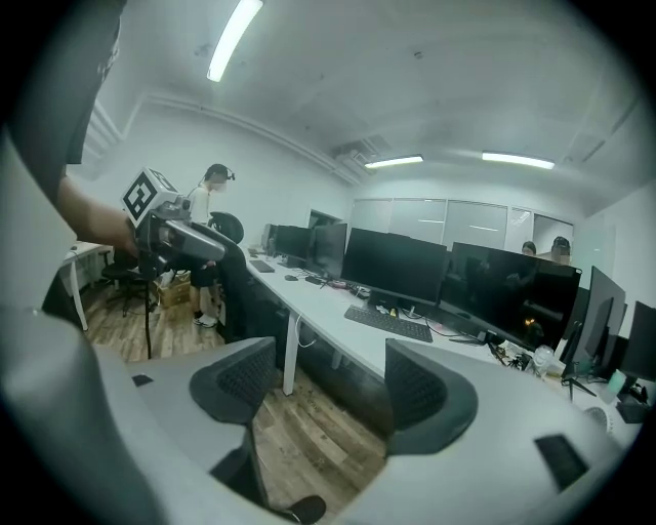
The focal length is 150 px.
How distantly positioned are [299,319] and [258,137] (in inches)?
138.49

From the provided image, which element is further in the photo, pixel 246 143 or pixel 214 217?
pixel 246 143

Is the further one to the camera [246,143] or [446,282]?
[246,143]

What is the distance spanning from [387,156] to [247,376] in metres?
4.466

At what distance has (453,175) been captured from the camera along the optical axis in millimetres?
2440

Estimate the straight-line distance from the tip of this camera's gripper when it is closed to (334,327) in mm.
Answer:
546

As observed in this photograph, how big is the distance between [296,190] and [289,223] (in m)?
0.769

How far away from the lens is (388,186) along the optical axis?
3514 mm

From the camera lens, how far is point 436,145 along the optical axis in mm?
2558

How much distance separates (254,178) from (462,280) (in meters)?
3.358

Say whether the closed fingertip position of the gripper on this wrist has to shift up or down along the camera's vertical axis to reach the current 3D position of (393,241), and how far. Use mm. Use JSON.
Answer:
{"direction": "up", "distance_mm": 170}

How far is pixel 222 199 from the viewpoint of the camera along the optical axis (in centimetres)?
232.1

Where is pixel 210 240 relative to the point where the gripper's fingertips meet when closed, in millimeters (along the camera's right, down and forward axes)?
(-165, -86, 86)

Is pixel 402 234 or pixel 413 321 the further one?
pixel 402 234

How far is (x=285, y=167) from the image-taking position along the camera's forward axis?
2965 millimetres

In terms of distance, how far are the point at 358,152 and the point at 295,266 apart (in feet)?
10.206

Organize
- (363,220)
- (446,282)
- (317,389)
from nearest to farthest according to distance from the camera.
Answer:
(446,282)
(317,389)
(363,220)

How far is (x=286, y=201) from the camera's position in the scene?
3142mm

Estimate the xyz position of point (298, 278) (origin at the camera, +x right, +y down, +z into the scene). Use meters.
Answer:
(-0.244, 0.129, 1.252)

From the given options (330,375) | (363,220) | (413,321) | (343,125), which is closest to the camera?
(413,321)

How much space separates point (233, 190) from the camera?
2406 mm

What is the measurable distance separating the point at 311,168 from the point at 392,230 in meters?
2.419

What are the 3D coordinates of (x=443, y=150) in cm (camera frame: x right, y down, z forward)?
(252.9, -248.2, 249.0)

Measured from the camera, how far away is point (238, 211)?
2.544 meters

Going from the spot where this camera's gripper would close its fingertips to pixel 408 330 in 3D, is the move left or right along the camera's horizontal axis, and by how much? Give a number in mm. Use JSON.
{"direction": "right", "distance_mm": 372}

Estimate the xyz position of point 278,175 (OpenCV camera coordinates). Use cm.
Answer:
(-105.2, -182.1, 291.0)

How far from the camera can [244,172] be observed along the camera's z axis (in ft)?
8.096
